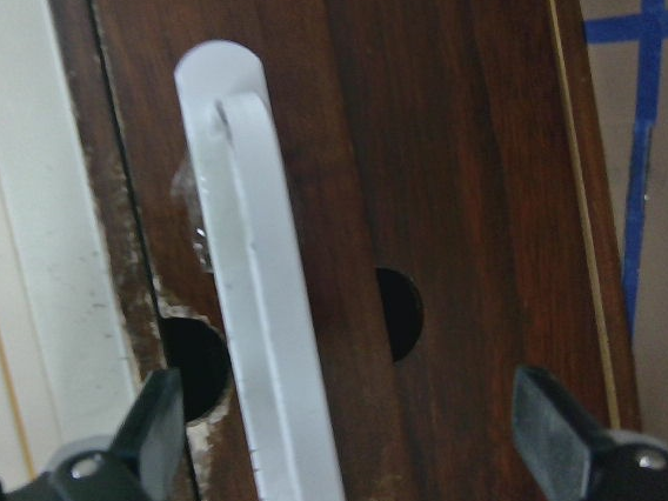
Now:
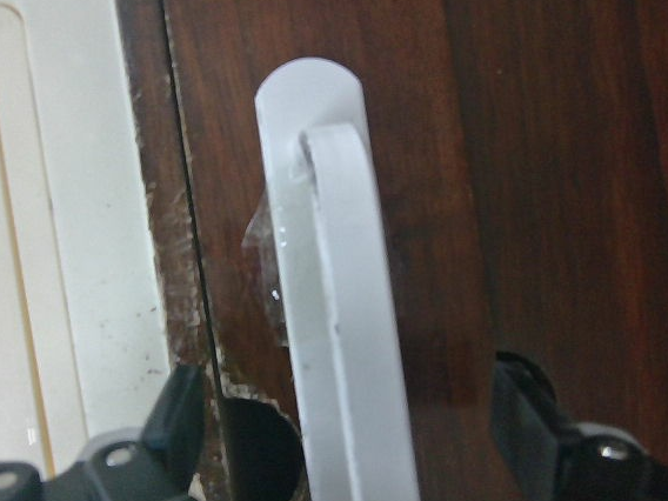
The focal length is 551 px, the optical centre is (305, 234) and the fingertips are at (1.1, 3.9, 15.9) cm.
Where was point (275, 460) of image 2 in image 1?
[207, 365]
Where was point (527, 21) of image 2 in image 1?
[389, 11]
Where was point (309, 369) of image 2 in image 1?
[232, 288]
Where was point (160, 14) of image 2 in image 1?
[87, 4]
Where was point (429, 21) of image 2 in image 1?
[313, 11]
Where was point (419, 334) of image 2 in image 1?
[317, 258]
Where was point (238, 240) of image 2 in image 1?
[166, 190]
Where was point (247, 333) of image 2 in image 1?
[179, 264]
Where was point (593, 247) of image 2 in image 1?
[445, 185]
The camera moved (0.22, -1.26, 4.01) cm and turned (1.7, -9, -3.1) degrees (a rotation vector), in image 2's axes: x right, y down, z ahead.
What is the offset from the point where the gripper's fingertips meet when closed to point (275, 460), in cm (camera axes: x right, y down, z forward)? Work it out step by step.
In image 1: (207, 365)
Lens distortion: small
Corrected for the turn = (207, 365) rotated by (-1.7, 9, 3.1) degrees = (287, 377)
Disparity in y = 377 - 460 = -83 px
Pixels from centre = 377 - 234 = 143 px
Depth = (focal length × move down - pixels from centre × move ahead) / disparity = (551 × (-1.26) - 143 × 4.01) / (-83) = (-694.26 - 573.43) / (-83) = -1267.69 / (-83) = 15.3 cm
Right of the camera = (x - centre x) × depth / focal length = (275 - 305) × 15.3 / 551 = -0.8 cm
Down from the camera = (y - centre y) × depth / focal length = (460 - 234) × 15.3 / 551 = 6.3 cm
Offset = (right, down, depth) - fingertips = (-0.8, 6.3, 15.3) - (1.1, 3.9, 15.9) = (-1.9, 2.4, -0.6) cm
Between the fingers? no
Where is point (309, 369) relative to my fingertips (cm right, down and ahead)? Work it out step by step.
In image 1: (232, 288)
Lens distortion: small
Corrected for the turn = (232, 288) rotated by (-1.7, 9, 3.1) degrees = (316, 302)
Disparity in y = 302 - 369 = -67 px
Pixels from centre = 302 - 234 = 68 px
Depth = (focal length × move down - pixels from centre × move ahead) / disparity = (551 × (-1.26) - 68 × 4.01) / (-67) = (-694.26 - 272.68) / (-67) = -966.94 / (-67) = 14.4 cm
Right of the camera = (x - centre x) × depth / focal length = (309 - 305) × 14.4 / 551 = 0.1 cm
Down from the camera = (y - centre y) × depth / focal length = (369 - 234) × 14.4 / 551 = 3.5 cm
Offset = (right, down, depth) - fingertips = (0.1, 3.5, 14.4) - (1.1, 3.9, 15.9) = (-1.0, -0.4, -1.5) cm
Between the fingers? yes
